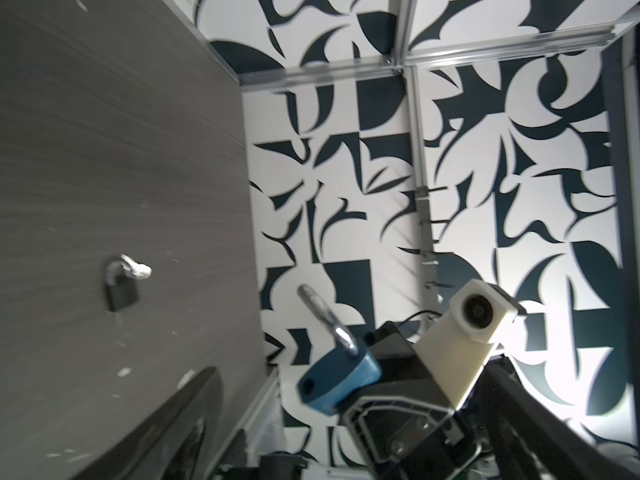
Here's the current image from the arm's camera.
The camera sees the spot at (241, 106) at a depth of 27 inches.
The depth gap between the spot at (76, 153) and the farther spot at (408, 237) is 16 inches.
The spot at (240, 141) is at a depth of 26 inches.
Seen from the camera, the spot at (199, 311) lies at a depth of 19 inches.
Along the camera's viewing axis, the spot at (441, 357) is 8 inches out.
The distance from the camera to the spot at (48, 77) comes out to 11 inches.
